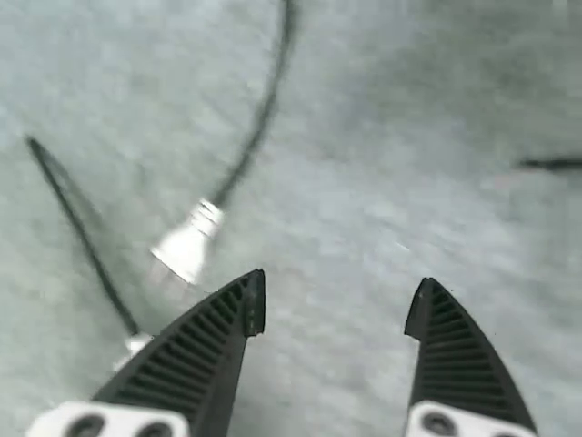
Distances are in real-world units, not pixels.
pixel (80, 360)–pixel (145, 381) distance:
8.4 in
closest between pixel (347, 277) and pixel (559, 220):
pixel (559, 220)
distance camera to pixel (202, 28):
7.9 in
